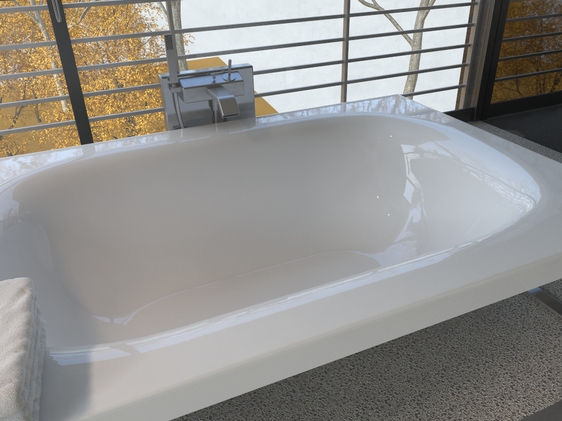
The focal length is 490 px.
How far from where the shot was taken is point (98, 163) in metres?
1.80

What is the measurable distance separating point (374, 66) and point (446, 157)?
291 centimetres

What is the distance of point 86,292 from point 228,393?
95cm

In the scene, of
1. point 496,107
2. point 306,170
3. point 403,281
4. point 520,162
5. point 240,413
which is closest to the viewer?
point 403,281

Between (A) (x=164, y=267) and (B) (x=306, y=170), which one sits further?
(B) (x=306, y=170)

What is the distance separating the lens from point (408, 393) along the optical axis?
145 cm

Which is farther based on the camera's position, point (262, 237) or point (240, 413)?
point (262, 237)

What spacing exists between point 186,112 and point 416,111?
1003mm

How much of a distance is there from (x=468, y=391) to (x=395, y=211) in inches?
32.0

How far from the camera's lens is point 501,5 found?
123 inches

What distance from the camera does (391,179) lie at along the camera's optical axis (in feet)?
6.84

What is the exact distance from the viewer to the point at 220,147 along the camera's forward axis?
1.95 m

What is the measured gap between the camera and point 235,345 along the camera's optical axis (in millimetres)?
947

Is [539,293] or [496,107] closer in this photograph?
[539,293]

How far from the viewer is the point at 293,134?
206 cm

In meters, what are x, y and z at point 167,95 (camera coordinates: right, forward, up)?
(-0.47, 2.01, 0.45)

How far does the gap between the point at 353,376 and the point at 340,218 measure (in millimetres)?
771

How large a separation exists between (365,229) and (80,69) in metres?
4.29

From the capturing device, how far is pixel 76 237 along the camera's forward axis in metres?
1.73

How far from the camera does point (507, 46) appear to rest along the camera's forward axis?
3.15 meters

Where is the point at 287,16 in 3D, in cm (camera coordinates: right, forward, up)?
(5, 409, 159)

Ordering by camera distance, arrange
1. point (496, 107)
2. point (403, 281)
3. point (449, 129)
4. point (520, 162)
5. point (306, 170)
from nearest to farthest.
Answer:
point (403, 281) → point (520, 162) → point (449, 129) → point (306, 170) → point (496, 107)

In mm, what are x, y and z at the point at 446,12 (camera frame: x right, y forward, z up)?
(1600, 4706, 1866)
